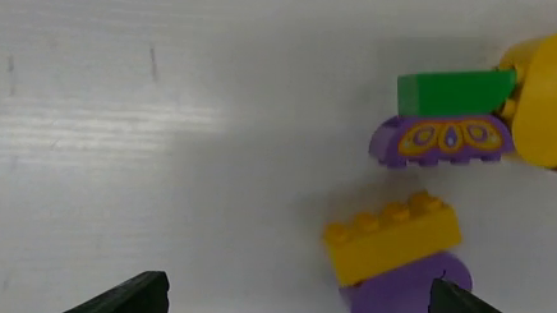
Reading the photo as a north-up map, which of the purple rounded brick at pixel (x=422, y=141) or the yellow brick at pixel (x=371, y=245) would you reach first when walking in from its northern edge?
A: the yellow brick
B: the purple rounded brick
Answer: B
Measuring x from the photo's centre, increasing to the left, is the purple rounded brick at pixel (x=422, y=141)'s horizontal error positive or negative?
A: negative
B: positive
Answer: A
